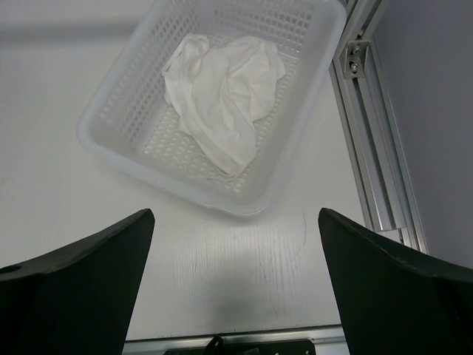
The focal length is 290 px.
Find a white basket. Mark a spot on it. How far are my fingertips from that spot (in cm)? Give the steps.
Where the fingertips would meet: at (234, 215), depth ≈ 14.9 cm
White basket: at (127, 125), depth ≈ 42.2 cm
Forward = object depth - fingertip depth = 42.2 - 14.9 = 27.3 cm
Right of the fingertips ≈ -16.0 cm
Down from the fingertips ≈ -10.0 cm
Distance = √(forward² + right² + down²) = √(27.3² + (-16.0)² + (-10.0)²) = 33.2 cm
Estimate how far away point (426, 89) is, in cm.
40.7
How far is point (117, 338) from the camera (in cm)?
10.6
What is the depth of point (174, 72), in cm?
47.4
